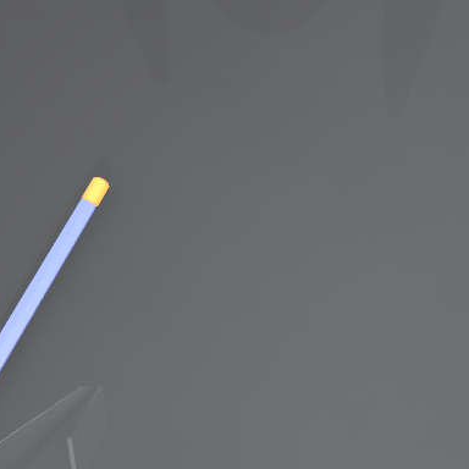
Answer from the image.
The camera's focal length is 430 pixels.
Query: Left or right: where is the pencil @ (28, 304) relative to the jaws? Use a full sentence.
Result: Compared with the jaws, the pencil @ (28, 304) is off to the left.
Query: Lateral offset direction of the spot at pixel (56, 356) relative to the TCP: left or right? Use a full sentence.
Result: The spot at pixel (56, 356) lies to the gripper's left.
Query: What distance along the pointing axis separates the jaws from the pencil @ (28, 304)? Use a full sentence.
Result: The remaining forward travel before the fingers are even with the pencil @ (28, 304) is 2.9 inches.
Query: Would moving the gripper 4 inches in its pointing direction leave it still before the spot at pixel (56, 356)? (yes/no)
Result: no
